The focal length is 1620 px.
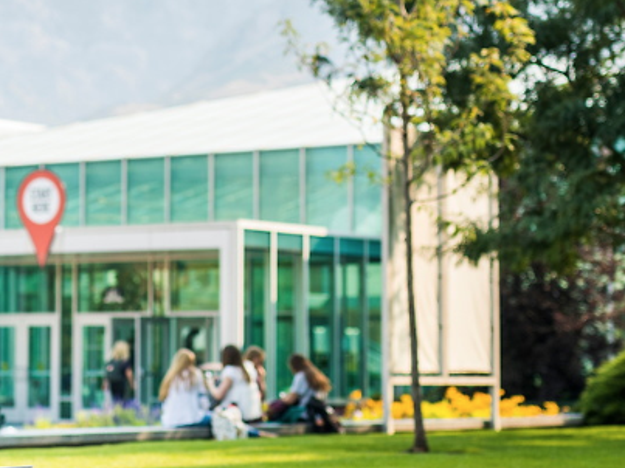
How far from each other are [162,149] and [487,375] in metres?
10.0

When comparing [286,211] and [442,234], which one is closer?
[442,234]

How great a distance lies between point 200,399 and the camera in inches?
853

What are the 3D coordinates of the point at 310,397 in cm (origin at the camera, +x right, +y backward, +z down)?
(-3, -2300, 231)

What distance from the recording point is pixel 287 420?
23.3m

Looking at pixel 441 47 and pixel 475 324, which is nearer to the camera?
pixel 441 47

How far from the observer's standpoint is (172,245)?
2956 centimetres

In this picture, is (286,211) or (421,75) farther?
(286,211)

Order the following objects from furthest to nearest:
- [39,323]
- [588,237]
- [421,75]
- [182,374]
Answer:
[39,323] > [588,237] > [182,374] > [421,75]

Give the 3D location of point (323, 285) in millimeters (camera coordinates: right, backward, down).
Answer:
(198, -30730, 979)

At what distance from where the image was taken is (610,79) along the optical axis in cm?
2561

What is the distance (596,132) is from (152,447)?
9.69 metres

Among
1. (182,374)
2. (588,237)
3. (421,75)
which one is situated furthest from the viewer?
(588,237)

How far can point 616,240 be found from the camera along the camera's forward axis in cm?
2626

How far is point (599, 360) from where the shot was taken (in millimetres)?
35906

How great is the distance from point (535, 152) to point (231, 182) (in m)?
9.74

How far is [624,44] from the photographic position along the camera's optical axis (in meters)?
26.2

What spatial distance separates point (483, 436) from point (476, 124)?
537cm

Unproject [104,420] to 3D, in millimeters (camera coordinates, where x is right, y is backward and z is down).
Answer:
(-3214, -24994, 2891)

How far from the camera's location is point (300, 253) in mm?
30225

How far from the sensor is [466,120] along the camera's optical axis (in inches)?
708

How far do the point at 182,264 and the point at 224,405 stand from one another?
871cm

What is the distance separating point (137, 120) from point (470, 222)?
16.5m
